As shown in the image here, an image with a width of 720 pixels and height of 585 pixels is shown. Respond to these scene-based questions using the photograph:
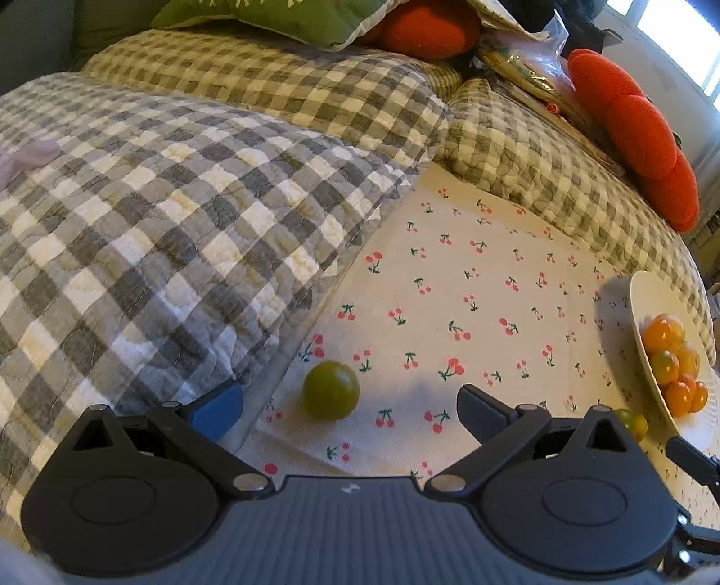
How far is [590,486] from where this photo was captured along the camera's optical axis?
49mm

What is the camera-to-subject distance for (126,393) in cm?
10.8

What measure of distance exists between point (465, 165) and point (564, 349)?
0.204 m

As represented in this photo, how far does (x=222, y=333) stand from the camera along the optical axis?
14.2 centimetres

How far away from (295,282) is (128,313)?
0.280 feet

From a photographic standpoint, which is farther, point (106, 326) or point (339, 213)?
point (339, 213)

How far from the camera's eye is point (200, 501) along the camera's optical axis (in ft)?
0.171

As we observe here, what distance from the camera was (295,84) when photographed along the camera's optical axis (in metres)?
0.264

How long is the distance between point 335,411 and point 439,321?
10.1cm

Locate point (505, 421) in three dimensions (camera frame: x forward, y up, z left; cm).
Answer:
(9.1, -3.5, -4.8)

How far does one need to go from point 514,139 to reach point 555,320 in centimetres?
19.3

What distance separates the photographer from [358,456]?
0.162m

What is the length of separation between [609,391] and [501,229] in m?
0.182

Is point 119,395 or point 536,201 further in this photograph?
point 536,201

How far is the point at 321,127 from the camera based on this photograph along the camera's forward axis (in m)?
0.263

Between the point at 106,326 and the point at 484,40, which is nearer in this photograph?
the point at 106,326

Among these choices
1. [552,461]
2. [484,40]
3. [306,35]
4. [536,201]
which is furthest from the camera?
[484,40]

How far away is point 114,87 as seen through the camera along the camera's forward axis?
0.230m

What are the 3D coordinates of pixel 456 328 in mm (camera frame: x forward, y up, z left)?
(220, -14, -73)

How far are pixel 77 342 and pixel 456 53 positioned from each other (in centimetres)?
57.6

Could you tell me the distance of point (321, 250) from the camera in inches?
7.24

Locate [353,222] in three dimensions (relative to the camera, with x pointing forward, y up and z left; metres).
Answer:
(0.199, 0.052, -0.002)

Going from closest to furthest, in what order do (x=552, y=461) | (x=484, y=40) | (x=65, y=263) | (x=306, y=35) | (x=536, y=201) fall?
(x=552, y=461)
(x=65, y=263)
(x=306, y=35)
(x=536, y=201)
(x=484, y=40)
